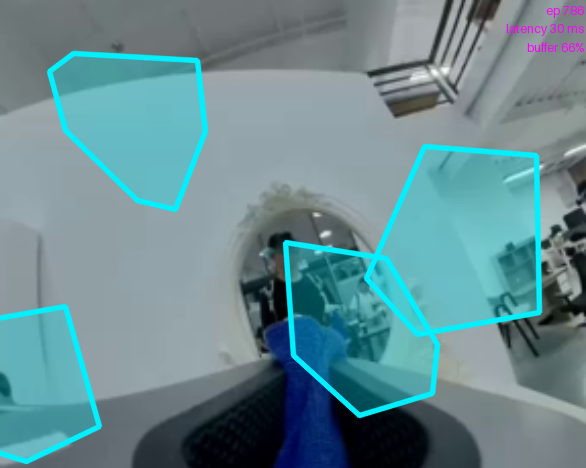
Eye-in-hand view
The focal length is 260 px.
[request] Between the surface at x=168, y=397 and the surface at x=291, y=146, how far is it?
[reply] 92.3 cm
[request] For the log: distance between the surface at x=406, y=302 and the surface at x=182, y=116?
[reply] 113.9 cm
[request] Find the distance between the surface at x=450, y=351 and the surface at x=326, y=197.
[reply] 57.7 cm
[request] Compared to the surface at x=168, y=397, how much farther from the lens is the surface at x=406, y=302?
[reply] 61.2 cm
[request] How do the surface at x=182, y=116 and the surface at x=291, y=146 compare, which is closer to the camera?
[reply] the surface at x=291, y=146
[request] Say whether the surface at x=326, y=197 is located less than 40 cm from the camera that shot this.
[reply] no
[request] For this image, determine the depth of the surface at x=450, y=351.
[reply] 62.1 cm
